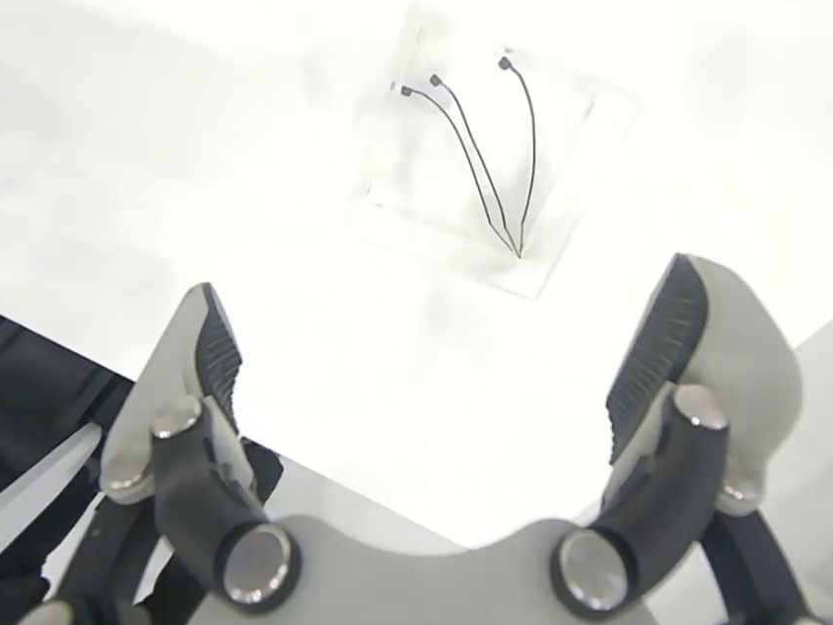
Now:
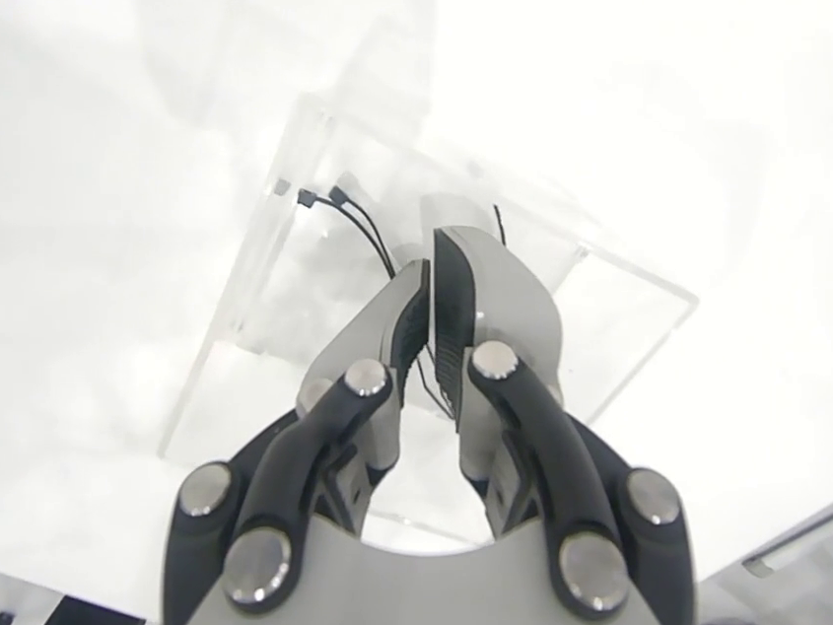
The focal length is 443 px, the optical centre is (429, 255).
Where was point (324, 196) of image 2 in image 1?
[417, 88]
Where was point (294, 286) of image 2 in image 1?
[394, 158]
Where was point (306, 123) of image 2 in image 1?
[401, 48]
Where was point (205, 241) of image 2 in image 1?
[341, 129]
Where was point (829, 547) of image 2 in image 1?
out of view
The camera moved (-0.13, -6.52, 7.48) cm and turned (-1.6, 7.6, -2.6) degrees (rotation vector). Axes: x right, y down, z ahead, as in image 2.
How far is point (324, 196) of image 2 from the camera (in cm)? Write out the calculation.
Same point in image 1: (417, 88)
Lens distortion: small
Corrected for the turn = (417, 88) rotated by (1.6, -7.6, 2.6) degrees = (365, 70)
Shift in y = 70 - 196 = -126 px
Pixels from centre = 70 - 255 = -185 px
Depth = (focal length · move down - pixels from centre · move ahead) / shift = (443 · (-6.52) - (-185) · 7.48) / (-126) = (-2888.36 - (-1383.8)) / (-126) = -1504.56 / (-126) = 11.9 cm
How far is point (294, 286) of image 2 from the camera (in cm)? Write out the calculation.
Same point in image 1: (394, 158)
Lens distortion: small
Corrected for the turn = (394, 158) rotated by (1.6, -7.6, 2.6) degrees = (338, 140)
Shift in y = 140 - 286 = -146 px
Pixels from centre = 140 - 255 = -115 px
Depth = (focal length · move down - pixels from centre · move ahead) / shift = (443 · (-6.52) - (-115) · 7.48) / (-146) = (-2888.36 - (-860.2)) / (-146) = -2028.16 / (-146) = 13.9 cm
